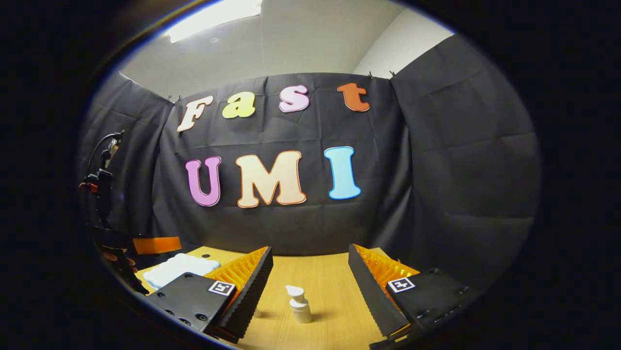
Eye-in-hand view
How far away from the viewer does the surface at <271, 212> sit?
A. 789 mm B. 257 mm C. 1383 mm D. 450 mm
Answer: A.
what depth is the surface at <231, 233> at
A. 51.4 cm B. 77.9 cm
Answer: B.
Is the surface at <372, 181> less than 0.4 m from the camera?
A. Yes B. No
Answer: B.
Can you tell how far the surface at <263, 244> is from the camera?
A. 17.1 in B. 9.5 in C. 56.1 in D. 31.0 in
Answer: D.
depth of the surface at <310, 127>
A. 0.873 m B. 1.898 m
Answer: A.
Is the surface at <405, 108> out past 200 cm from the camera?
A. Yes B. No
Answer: B.
